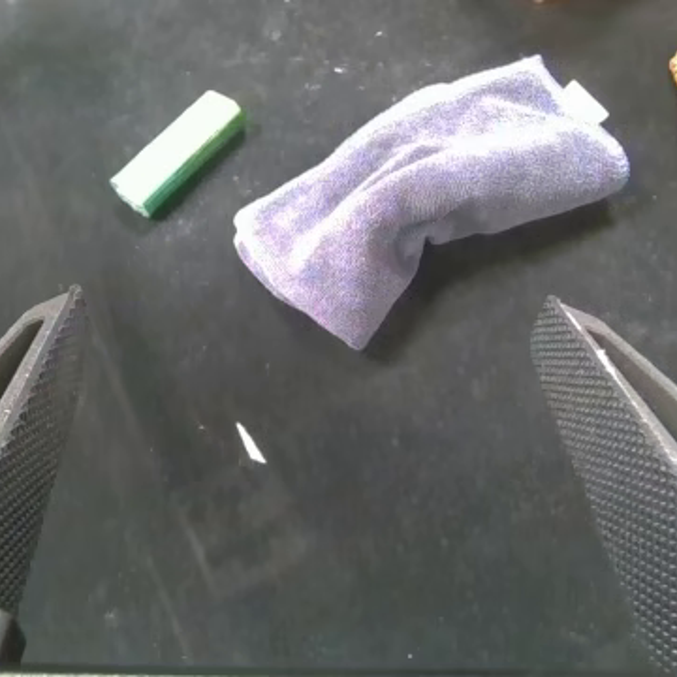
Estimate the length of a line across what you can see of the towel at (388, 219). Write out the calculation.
True size ~ 16.3 cm
Opposite edges: (273, 291), (570, 107)
Apparent size = sqrt((570 - 273)**2 + (291 - 107)**2) = 349 px
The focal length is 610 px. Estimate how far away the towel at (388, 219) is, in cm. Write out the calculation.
Depth = focal length * true size / apparent size = 610 * 16.3 / 349 = 28.5 cm
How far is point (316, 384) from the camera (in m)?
0.279
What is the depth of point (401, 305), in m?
0.286
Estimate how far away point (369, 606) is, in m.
0.234
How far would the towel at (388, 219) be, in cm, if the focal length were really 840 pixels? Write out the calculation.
Depth = focal length * true size / apparent size = 840 * 16.3 / 349 = 39.2 cm
